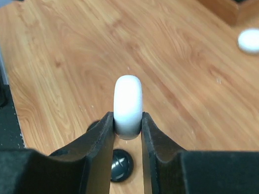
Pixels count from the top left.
Q: Between the white case at pixel (128, 106) and the surface at (28, 52), what's the distance?
[a] 34.9 inches [b] 17.2 inches [c] 8.4 inches
A: b
Q: Checking: how far is the white case at pixel (128, 106) from my camera right now?
[a] 4.9 inches [b] 9.0 inches [c] 2.7 inches [d] 16.4 inches
A: a
Q: what is distance of the surface at (199, 138) to the camera
[a] 2.2 inches [b] 11.5 inches [c] 6.6 inches [d] 3.8 inches
A: b
Q: Depth estimate for the surface at (123, 17), please.
[a] 38.2 inches [b] 4.0 inches [c] 18.0 inches [d] 8.5 inches
A: c
